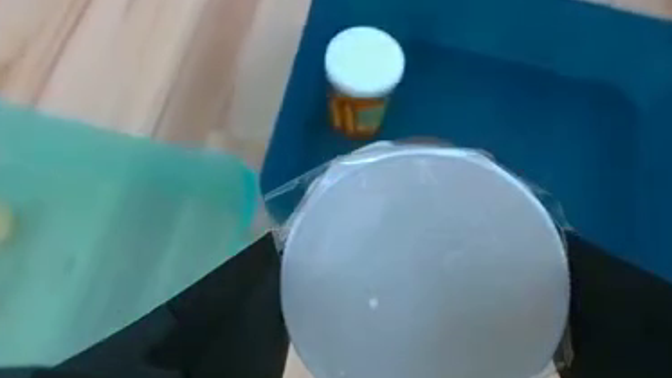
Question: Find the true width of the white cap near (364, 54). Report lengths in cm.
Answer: 4.6 cm

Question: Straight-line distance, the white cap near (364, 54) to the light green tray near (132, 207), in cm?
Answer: 16.6 cm

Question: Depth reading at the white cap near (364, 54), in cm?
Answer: 33.7 cm

